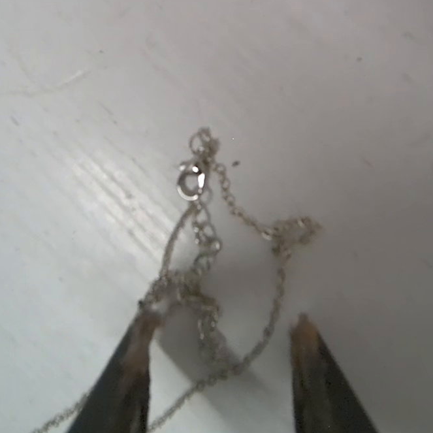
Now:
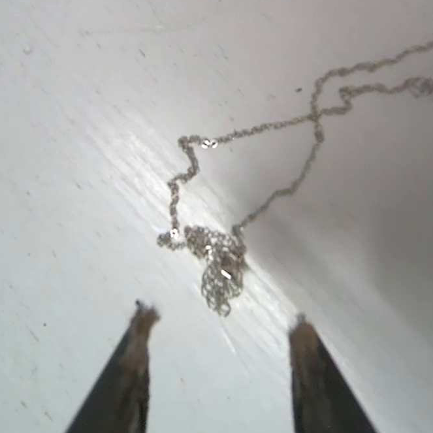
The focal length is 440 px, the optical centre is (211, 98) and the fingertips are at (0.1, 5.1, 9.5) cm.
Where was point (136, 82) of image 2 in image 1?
[11, 157]
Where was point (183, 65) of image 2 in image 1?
[65, 134]
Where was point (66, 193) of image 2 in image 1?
out of view
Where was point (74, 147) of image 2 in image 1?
out of view
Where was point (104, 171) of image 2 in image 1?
out of view
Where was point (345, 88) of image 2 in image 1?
[263, 152]
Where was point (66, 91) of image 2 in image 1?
out of view
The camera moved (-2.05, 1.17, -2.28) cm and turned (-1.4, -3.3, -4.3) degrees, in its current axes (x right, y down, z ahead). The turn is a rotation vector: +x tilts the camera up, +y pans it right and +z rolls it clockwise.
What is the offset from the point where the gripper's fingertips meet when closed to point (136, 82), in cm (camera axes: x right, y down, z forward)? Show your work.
Match in image 1: (11, 157)
Lens distortion: small
Corrected for the turn = (11, 157) rotated by (1.4, 3.3, 4.3) degrees = (38, 131)
Shift in x = 38 - 136 = -98 px
Pixels from centre = 38 - 211 = -173 px
Depth = (focal length × move right - pixels from centre × move ahead) / shift = (440 × (-2.05) - (-173) × (-2.28)) / (-98) = (-902 - 394.44) / (-98) = -1296.44 / (-98) = 13.2 cm
Right of the camera = (x - centre x) × depth / focal length = (136 - 211) × 13.2 / 440 = -2.2 cm
Down from the camera = (y - centre y) × depth / focal length = (82 - 98) × 13.2 / 440 = -0.5 cm
Offset = (right, down, depth) - fingertips = (-2.2, -0.5, 13.2) - (0.1, 5.1, 9.5) = (-2.3, -5.6, 3.7) cm
Between the fingers? no
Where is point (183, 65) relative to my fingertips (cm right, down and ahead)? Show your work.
Match in image 1: (65, 134)
Lens distortion: small
Corrected for the turn = (65, 134) rotated by (1.4, 3.3, 4.3) degrees = (91, 113)
Shift in x = 91 - 183 = -92 px
Pixels from centre = 91 - 211 = -120 px
Depth = (focal length × move right - pixels from centre × move ahead) / shift = (440 × (-2.05) - (-120) × (-2.28)) / (-92) = (-902 - 273.6) / (-92) = -1175.6 / (-92) = 12.8 cm
Right of the camera = (x - centre x) × depth / focal length = (183 - 211) × 12.8 / 440 = -0.8 cm
Down from the camera = (y - centre y) × depth / focal length = (65 - 98) × 12.8 / 440 = -1.0 cm
Offset = (right, down, depth) - fingertips = (-0.8, -1.0, 12.8) - (0.1, 5.1, 9.5) = (-0.9, -6.1, 3.3) cm
Between the fingers? no
